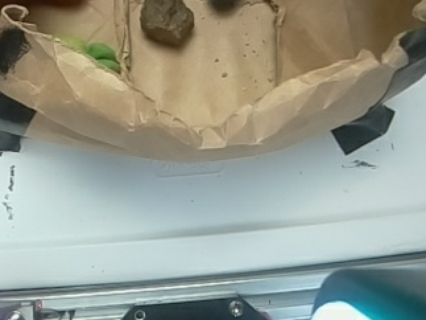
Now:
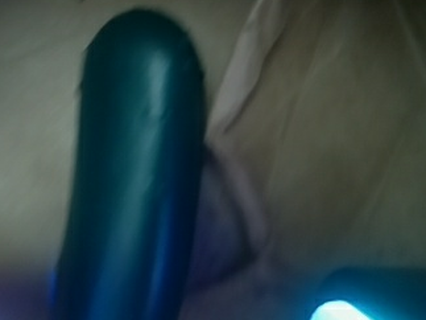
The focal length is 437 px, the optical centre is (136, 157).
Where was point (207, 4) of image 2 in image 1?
out of view
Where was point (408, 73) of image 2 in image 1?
out of view
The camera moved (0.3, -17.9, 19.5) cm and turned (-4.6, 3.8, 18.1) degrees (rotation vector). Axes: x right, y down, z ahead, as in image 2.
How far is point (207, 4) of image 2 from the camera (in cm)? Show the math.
Match in image 1: out of view, so can't triangulate
Depth ≈ 9.4 cm
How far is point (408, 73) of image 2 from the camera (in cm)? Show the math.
Match in image 1: out of view, so can't triangulate
Depth ≈ 9.2 cm
